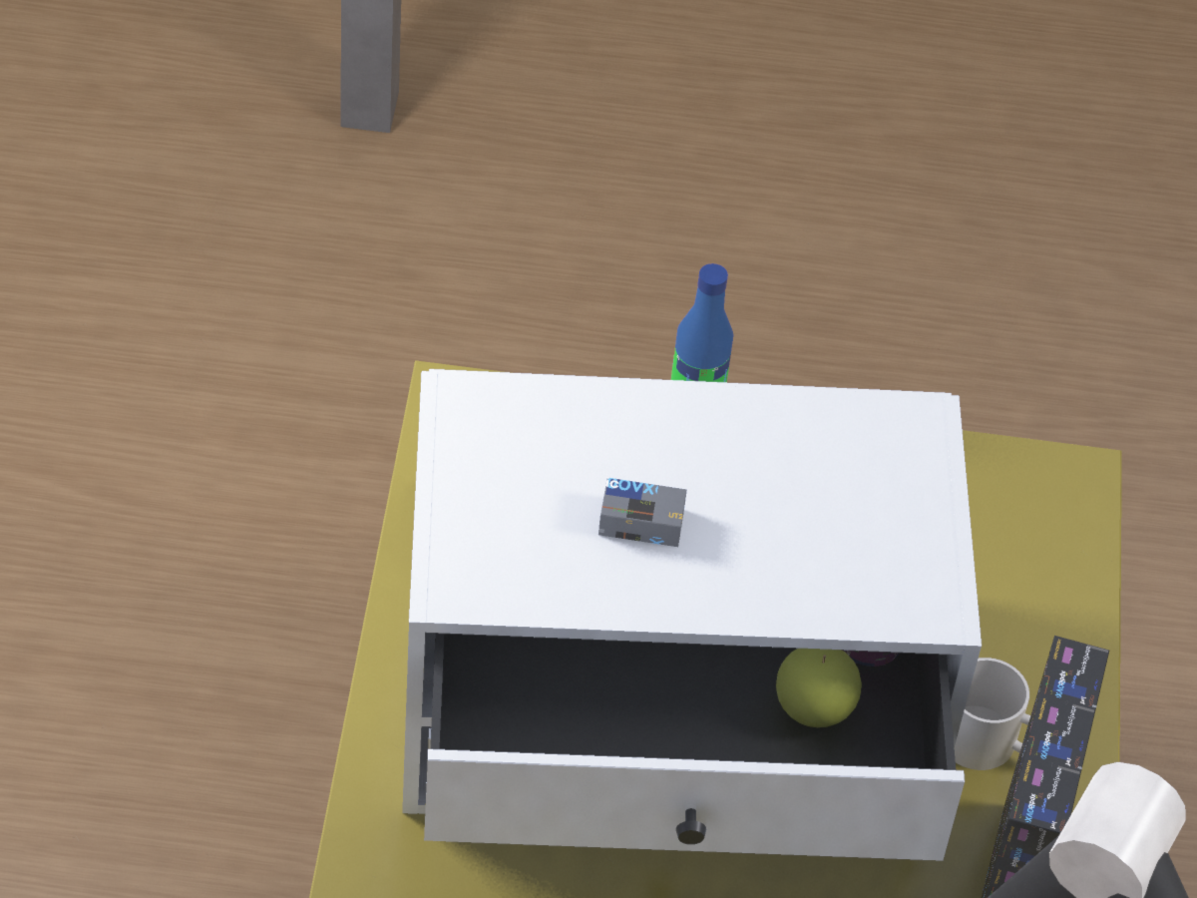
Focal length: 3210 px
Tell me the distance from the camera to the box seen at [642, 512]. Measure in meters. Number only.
2.98

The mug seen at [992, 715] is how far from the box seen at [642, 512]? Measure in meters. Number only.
0.52

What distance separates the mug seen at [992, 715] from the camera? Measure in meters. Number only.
3.28

